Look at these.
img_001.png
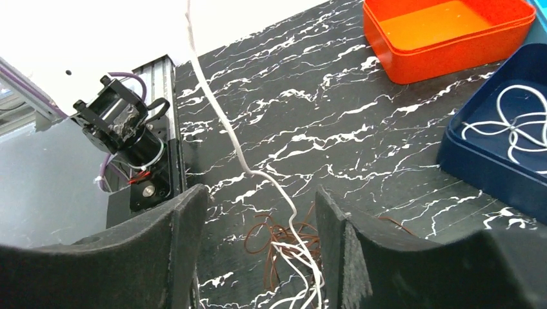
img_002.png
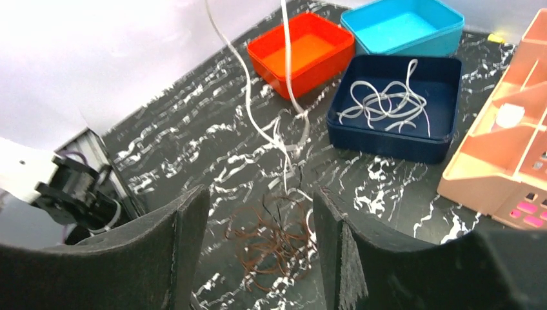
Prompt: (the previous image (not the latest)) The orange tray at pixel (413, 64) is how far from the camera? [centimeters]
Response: 39.7 centimetres

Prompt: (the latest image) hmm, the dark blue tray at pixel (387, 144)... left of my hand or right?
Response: Right

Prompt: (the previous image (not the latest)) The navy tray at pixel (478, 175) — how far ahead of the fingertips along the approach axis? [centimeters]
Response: 8.8 centimetres

